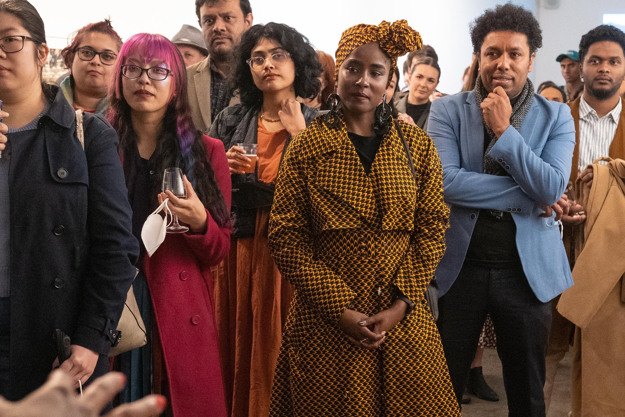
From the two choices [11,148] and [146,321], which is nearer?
[11,148]

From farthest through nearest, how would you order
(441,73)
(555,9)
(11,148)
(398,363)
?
(555,9) > (441,73) > (398,363) > (11,148)

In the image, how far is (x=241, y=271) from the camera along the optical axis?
3.55 meters

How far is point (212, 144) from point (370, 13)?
875cm

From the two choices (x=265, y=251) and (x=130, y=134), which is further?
(x=265, y=251)

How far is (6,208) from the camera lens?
2.42 meters

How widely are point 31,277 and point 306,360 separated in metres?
0.91

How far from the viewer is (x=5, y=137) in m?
2.38

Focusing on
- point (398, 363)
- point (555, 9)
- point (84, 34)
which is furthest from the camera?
point (555, 9)

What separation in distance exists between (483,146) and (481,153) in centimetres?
3

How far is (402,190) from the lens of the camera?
2.99 m

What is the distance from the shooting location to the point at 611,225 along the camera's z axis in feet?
13.4

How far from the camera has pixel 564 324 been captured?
4346 mm

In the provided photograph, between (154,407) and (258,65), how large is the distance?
2.87 meters

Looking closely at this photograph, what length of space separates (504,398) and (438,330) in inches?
103

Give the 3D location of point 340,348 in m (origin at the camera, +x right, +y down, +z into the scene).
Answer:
(0.08, 0.41, 2.91)

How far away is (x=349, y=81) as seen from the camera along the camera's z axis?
3023mm

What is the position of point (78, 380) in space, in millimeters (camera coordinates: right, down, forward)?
(-552, 403, 2337)

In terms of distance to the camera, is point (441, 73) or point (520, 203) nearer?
point (520, 203)

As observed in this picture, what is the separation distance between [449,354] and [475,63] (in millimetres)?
1435

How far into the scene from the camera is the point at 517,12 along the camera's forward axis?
3.63m

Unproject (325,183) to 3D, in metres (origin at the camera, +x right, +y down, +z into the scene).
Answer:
(0.04, -0.07, 2.94)

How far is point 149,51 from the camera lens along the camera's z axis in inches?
115
